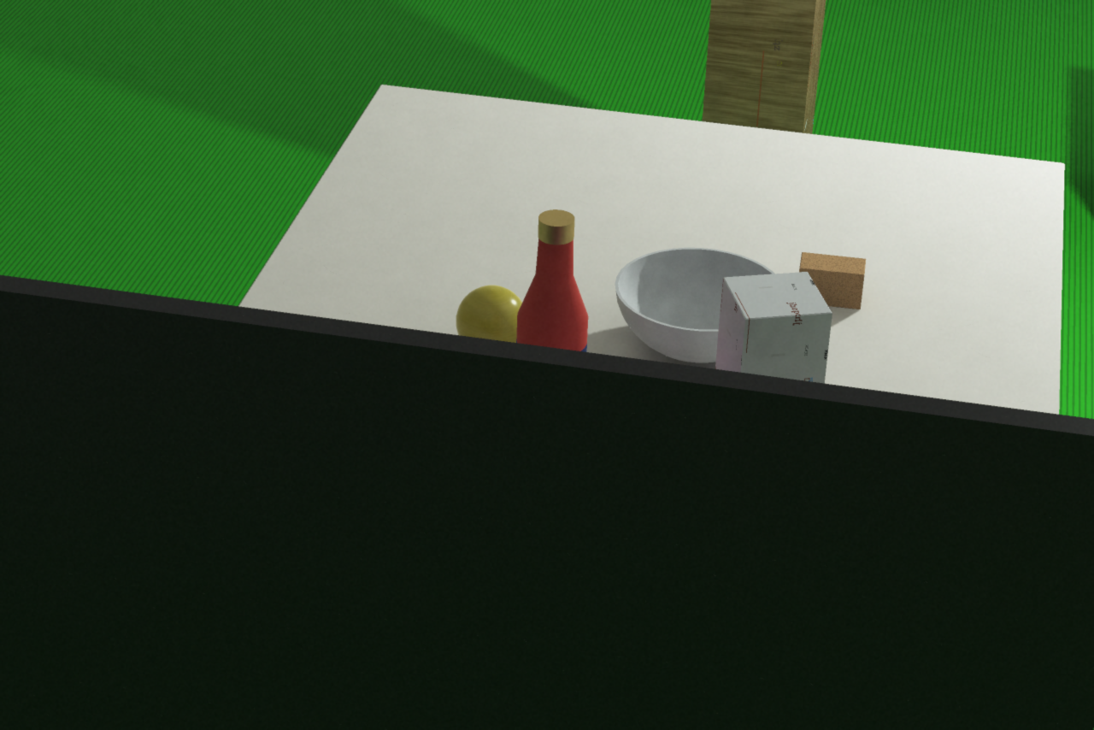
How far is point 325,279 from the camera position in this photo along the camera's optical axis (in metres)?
2.269

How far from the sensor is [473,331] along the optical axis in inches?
83.27

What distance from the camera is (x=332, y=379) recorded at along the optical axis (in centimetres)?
150.2

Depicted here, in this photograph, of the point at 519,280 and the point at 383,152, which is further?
the point at 383,152

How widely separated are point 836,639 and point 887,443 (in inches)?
6.24

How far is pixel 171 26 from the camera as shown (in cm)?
453.7

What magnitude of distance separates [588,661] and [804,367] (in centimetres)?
37.7

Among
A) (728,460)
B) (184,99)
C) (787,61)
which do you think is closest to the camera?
(728,460)

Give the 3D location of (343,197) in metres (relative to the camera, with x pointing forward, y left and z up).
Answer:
(2.420, 0.213, 0.176)

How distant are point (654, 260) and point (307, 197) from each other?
1.805 meters

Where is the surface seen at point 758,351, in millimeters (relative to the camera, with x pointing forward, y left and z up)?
(1827, -167, 10)

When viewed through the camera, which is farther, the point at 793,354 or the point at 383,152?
the point at 383,152

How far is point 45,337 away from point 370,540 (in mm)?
255

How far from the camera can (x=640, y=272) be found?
2.206 meters

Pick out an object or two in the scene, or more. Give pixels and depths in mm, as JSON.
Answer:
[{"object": "box", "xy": [836, 278], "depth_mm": 2238}, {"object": "ball", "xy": [489, 314], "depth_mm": 2110}]

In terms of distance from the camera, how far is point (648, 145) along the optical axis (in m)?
2.550

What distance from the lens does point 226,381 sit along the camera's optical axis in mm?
1519

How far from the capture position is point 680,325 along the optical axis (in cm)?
220.6
